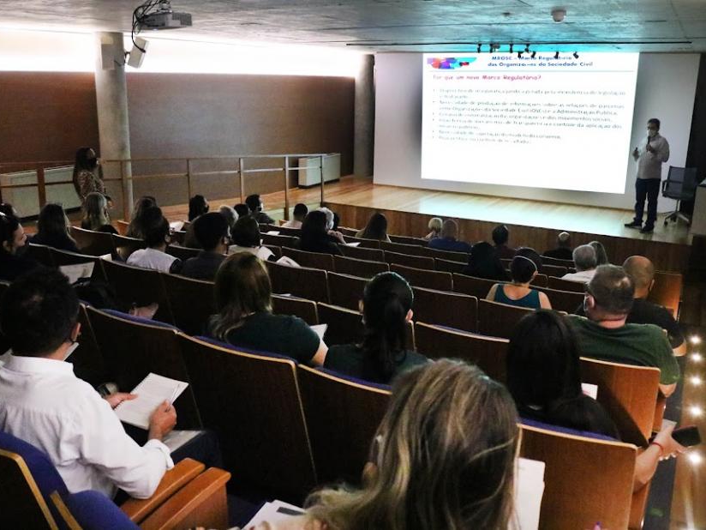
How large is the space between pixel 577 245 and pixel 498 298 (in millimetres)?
5295

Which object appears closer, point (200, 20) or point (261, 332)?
point (261, 332)

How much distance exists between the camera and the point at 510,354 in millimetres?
2008

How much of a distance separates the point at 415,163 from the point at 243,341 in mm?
9979

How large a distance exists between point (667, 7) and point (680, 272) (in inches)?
150

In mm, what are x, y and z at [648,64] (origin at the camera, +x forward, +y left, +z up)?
(9736, -4417, 2996)

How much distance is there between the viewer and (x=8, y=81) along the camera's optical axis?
828cm

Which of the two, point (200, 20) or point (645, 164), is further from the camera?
point (645, 164)

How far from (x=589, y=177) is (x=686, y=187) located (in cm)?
157

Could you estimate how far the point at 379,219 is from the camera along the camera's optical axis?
6724mm

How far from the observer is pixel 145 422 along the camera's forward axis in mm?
1975

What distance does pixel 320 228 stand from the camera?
5381 mm

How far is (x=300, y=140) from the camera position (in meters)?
13.0

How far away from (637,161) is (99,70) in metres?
7.86

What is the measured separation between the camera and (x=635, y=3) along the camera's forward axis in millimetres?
5221

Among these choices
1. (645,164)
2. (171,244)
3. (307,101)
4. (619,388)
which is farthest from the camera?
(307,101)

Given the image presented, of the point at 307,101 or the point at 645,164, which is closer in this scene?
the point at 645,164

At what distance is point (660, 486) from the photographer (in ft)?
9.07

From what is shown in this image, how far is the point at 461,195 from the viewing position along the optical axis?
38.0 feet

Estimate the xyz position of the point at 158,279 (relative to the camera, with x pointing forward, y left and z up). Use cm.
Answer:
(363, 110, -8)

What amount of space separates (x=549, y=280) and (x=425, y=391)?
398cm

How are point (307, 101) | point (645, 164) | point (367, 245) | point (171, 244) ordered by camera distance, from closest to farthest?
point (171, 244)
point (367, 245)
point (645, 164)
point (307, 101)

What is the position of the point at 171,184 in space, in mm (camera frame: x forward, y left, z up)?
(10511, 2987, 1321)
